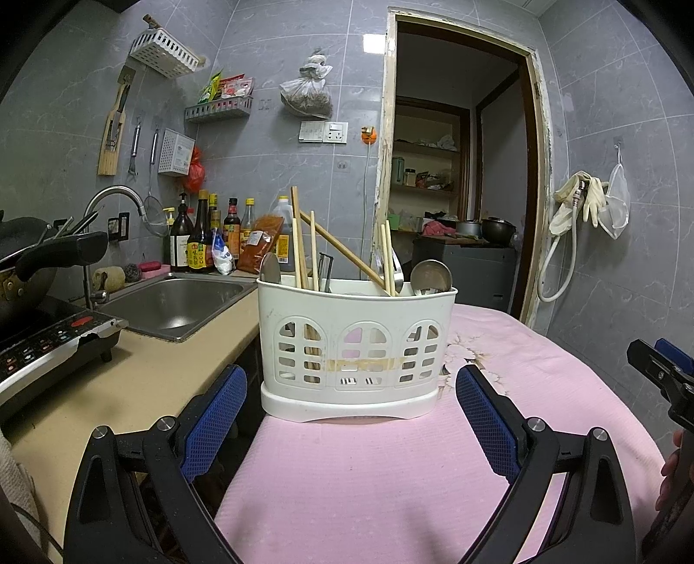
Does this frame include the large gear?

No.

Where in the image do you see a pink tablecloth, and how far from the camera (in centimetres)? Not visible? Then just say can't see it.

(369, 477), 17 cm

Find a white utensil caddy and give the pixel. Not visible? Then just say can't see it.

(356, 347)

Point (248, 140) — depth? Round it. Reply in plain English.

Point (248, 140) appears at a camera distance of 84 cm.

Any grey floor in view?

No.

